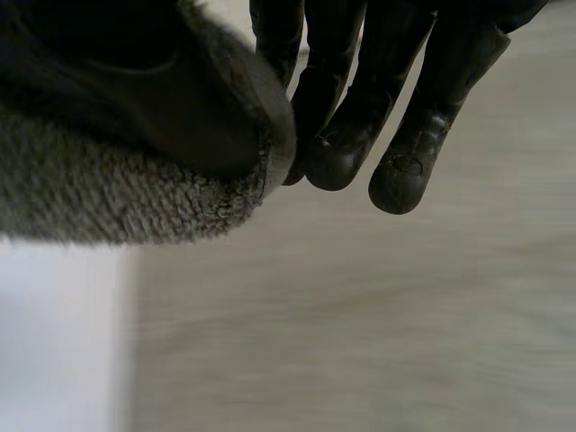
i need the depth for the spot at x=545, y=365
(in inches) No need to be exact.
19 in
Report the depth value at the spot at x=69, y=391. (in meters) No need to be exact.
0.43 m
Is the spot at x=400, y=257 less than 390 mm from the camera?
no
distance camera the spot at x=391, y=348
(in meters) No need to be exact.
0.51 m
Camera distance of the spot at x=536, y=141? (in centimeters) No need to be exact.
64 cm
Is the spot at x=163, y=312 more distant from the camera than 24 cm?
yes
